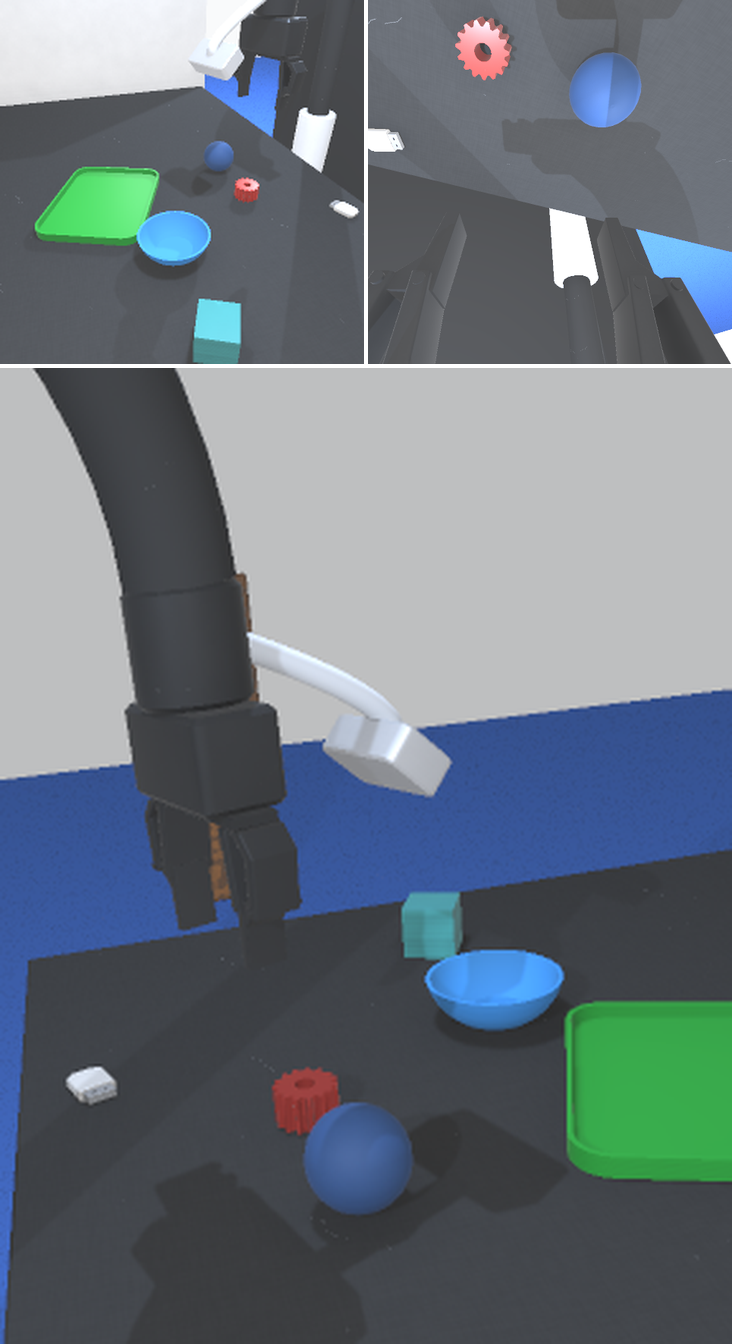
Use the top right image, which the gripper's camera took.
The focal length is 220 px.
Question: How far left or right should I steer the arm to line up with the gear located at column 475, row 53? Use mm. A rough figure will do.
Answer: 46mm to the left.

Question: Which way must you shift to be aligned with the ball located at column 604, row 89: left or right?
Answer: Right.

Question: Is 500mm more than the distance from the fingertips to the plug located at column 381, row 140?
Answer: Yes.

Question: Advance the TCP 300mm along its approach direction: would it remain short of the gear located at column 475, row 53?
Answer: No.

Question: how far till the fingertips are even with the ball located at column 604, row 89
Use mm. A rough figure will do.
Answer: 89mm.

